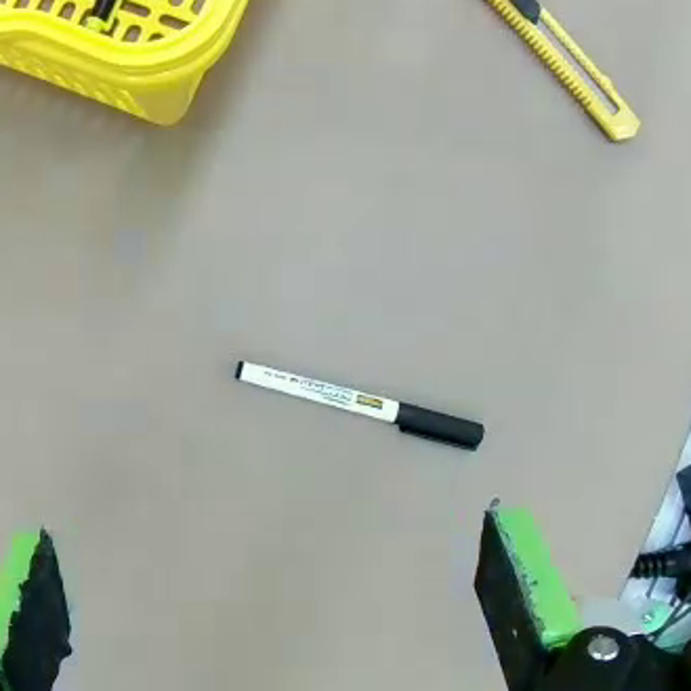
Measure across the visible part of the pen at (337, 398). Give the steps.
Real span: about 13.6 cm
Edge pixels: (238, 371), (481, 439)
Apparent span = sqrt((481 - 238)^2 + (439 - 371)^2) = 252 px
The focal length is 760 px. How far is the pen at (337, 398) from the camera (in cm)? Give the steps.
Distance = focal length * real span / apparent span = 760 * 13.6 / 252 = 41.0 cm
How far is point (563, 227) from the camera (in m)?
0.41
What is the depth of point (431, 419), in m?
0.39
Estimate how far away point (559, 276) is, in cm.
40.8
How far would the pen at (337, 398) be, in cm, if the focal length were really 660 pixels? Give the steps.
Distance = focal length * real span / apparent span = 660 * 13.6 / 252 = 35.6 cm
